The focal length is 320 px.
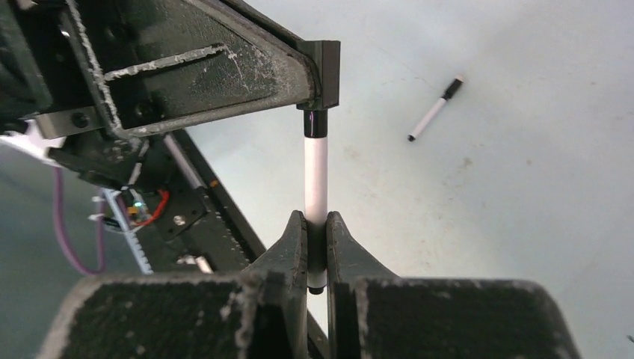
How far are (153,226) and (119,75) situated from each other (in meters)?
0.384

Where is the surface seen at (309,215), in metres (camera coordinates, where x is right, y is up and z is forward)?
(-0.004, -0.014, 0.128)

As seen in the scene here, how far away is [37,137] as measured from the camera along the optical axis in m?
0.316

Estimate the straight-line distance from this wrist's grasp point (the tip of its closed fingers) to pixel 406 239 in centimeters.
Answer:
26.6

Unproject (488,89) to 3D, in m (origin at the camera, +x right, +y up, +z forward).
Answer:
(0.224, 0.120, 0.423)

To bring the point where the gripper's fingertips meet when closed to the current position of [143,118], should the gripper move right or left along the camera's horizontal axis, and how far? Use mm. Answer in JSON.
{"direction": "left", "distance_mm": 68}

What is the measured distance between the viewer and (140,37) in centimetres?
12.1

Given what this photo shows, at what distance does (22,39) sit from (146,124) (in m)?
0.046

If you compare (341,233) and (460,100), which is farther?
(460,100)

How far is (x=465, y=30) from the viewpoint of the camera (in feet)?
1.494

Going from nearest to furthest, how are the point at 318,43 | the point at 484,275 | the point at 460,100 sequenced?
the point at 318,43 → the point at 484,275 → the point at 460,100

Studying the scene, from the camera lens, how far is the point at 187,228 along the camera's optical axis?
438 millimetres

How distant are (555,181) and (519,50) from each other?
7.33 inches

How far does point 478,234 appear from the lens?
37.4 cm

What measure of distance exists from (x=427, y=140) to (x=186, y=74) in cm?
35.3

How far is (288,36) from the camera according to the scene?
0.371ft

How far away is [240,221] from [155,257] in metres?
0.127

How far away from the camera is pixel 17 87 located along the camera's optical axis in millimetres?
146

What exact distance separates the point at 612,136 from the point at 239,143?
47.4 cm

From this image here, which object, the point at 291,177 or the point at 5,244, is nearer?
the point at 291,177

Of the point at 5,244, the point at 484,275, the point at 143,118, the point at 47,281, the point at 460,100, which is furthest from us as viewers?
the point at 5,244

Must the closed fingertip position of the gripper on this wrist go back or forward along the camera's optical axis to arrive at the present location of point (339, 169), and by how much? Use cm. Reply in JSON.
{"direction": "forward", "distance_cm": 28.0}

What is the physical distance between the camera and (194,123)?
0.123 metres

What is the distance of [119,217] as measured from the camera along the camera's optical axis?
469mm

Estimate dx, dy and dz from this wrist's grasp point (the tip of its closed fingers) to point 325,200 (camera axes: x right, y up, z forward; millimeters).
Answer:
(3, 10, -21)

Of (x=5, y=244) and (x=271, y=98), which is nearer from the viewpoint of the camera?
(x=271, y=98)

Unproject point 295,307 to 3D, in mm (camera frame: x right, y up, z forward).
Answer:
(-5, -27, 69)
